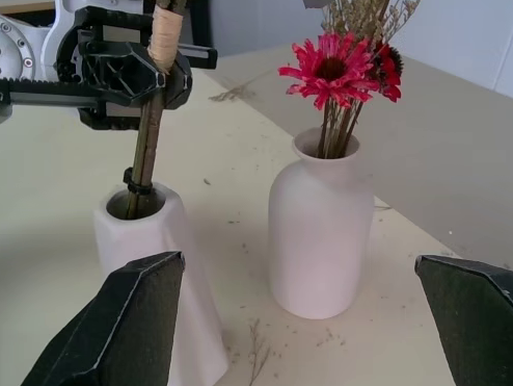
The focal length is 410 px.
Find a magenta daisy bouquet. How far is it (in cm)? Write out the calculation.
Location: (352, 65)
Edge pixels: (296, 54), (401, 73)
Size in pixels = sqrt((401 - 296)^2 + (73 - 54)^2) = 107 px
Real size ≈ 6.4 cm
Distance = focal length * real size / size in pixels = 410 * 6.4 / 107 = 24.5 cm
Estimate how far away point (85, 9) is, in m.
0.200
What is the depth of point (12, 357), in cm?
30.1
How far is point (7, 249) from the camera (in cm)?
39.2
